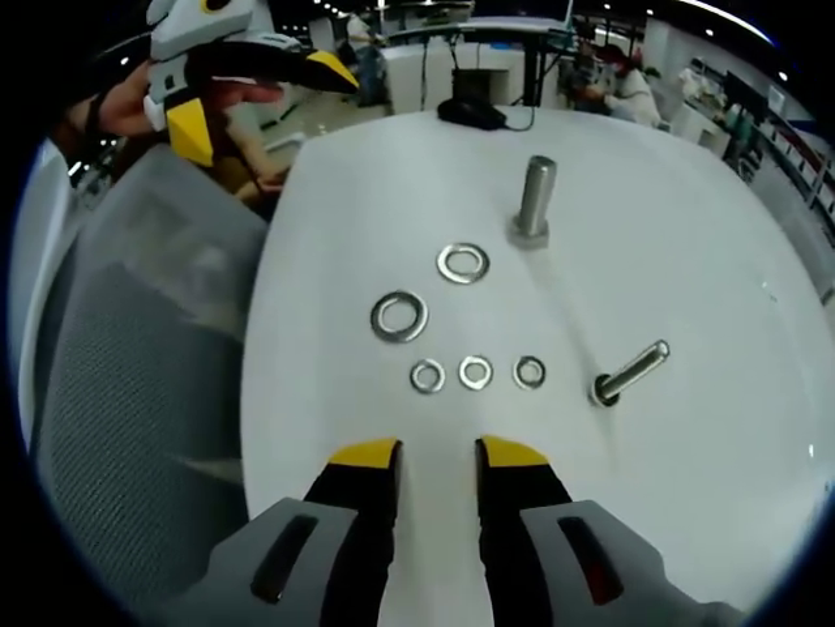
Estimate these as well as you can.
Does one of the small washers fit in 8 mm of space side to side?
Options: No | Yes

No

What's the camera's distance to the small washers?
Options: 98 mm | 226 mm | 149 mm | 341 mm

149 mm

